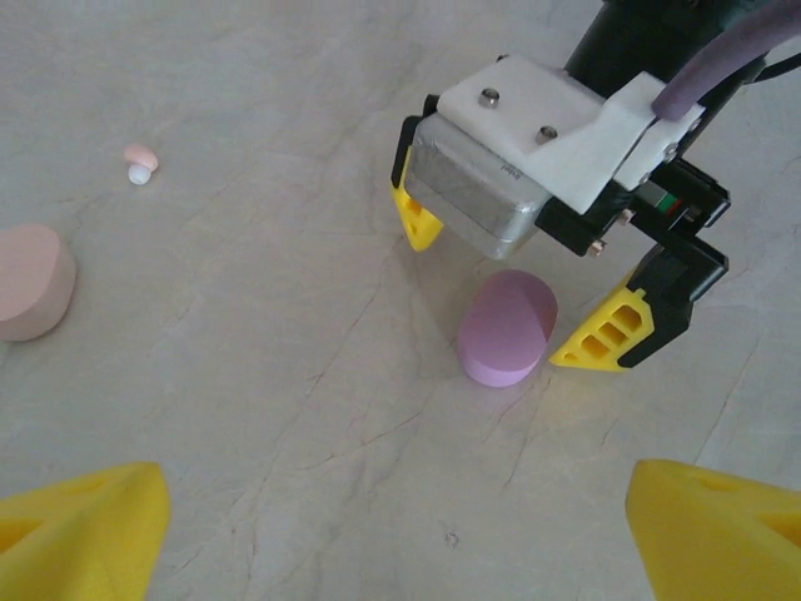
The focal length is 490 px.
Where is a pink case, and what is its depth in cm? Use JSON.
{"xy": [28, 282], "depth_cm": 23.2}
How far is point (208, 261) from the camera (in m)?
0.272
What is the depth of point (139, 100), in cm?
34.3
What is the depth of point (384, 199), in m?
0.303
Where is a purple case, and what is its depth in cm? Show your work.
Location: (503, 331)
Edge pixels: (480, 382), (533, 275)
Apparent span = √((533 - 480)² + (382 - 275)²) = 119 px
Actual span ≈ 5.9 cm
Distance from the camera = focal length × actual span / apparent span = 490 × 5.9 / 119 = 24.3 cm
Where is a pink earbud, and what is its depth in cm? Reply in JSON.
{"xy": [139, 162], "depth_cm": 29.4}
